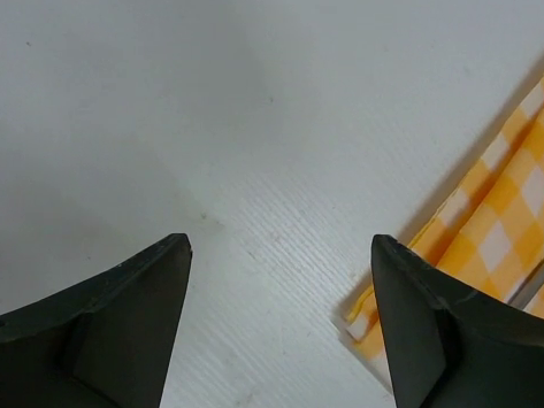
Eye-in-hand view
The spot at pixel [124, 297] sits 3.8 inches from the camera.
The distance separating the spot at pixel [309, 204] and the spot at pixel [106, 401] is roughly 6.7 inches.
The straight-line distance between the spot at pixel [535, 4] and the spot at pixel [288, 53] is 7.8 inches.
